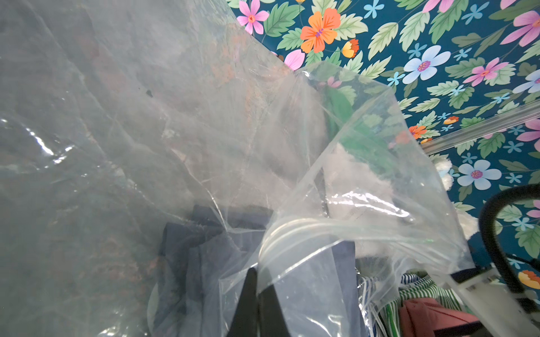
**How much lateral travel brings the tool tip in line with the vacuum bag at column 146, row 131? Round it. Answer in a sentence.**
In the left-right direction, the vacuum bag at column 146, row 131 is displaced from the claw by 11 centimeters to the left.

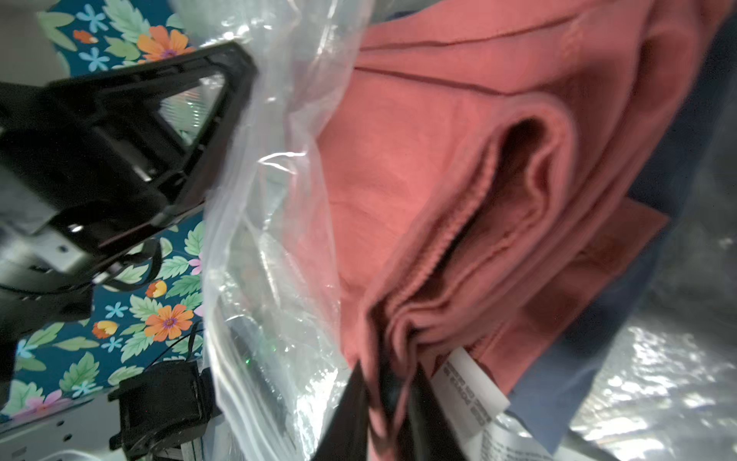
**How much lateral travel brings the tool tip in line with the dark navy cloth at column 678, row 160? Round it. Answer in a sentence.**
In the left-right direction, the dark navy cloth at column 678, row 160 is displaced from the claw by 10 centimeters to the right.

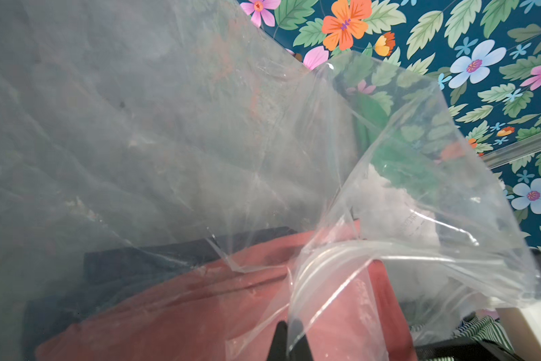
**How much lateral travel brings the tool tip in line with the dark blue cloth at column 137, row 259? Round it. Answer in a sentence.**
In the left-right direction, the dark blue cloth at column 137, row 259 is displaced from the claw by 11 centimeters to the left.

